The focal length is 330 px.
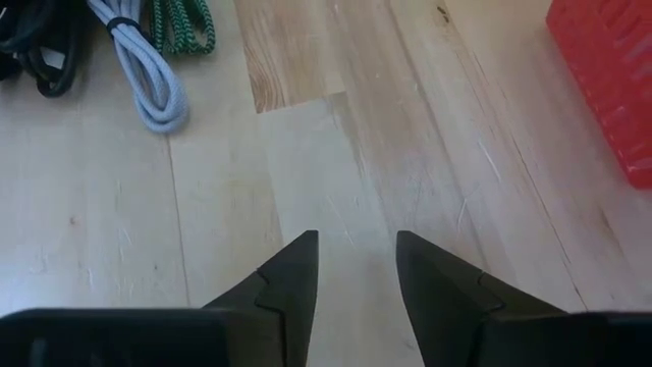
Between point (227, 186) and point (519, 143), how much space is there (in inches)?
5.17

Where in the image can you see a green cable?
[183,22]

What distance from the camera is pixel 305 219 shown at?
5.65 inches

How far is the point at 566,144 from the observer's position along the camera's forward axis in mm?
144

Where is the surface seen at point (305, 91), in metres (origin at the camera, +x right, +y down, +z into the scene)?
(-0.011, -0.045, 0.160)

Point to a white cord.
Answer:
(148, 77)

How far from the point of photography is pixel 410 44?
0.16m

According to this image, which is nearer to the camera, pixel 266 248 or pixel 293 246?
pixel 293 246

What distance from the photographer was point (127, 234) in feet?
0.48

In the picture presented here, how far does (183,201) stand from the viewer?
149mm

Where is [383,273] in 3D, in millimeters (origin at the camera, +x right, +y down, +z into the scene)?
(23, 36, 135)

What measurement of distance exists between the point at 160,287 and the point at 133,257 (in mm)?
19

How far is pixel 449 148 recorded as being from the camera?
0.484 feet

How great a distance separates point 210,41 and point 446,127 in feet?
0.40

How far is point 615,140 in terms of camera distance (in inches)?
5.36

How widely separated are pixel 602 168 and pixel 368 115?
0.337ft

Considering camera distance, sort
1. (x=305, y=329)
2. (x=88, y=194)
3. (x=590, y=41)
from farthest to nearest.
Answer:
1. (x=88, y=194)
2. (x=590, y=41)
3. (x=305, y=329)

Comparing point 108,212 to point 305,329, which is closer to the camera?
point 305,329

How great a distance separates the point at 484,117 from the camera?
0.492 feet
